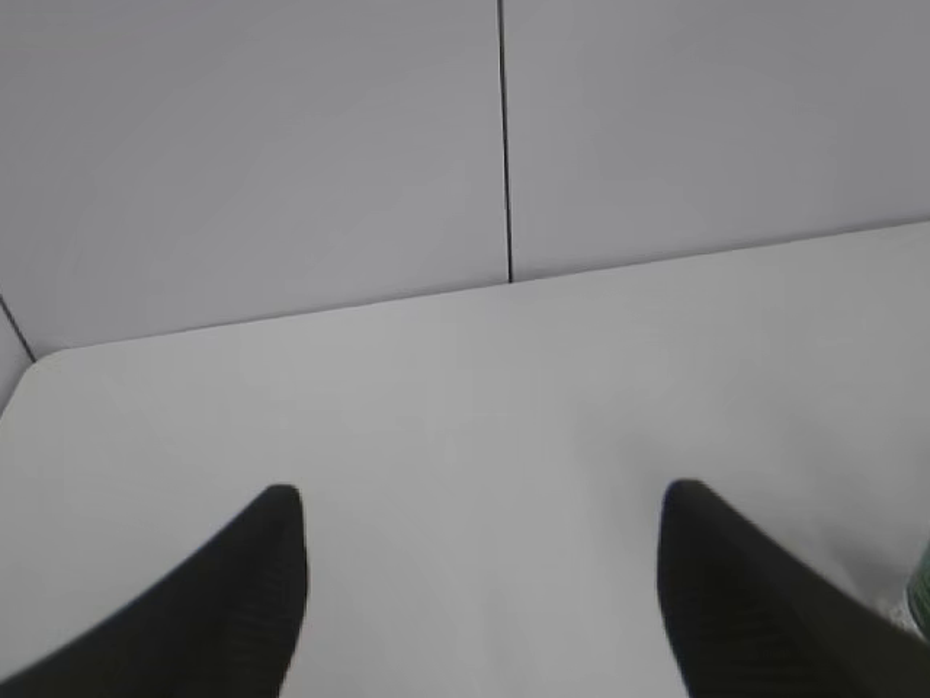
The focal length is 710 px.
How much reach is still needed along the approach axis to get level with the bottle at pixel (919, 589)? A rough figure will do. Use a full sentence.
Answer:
For the fingertips to be even with the bottle at pixel (919, 589), the arm must advance 6in.
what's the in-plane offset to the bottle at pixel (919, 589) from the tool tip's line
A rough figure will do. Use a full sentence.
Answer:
In the wrist camera view, aligning the jaws with the bottle at pixel (919, 589) takes a move of 8in to the right and 6in down.
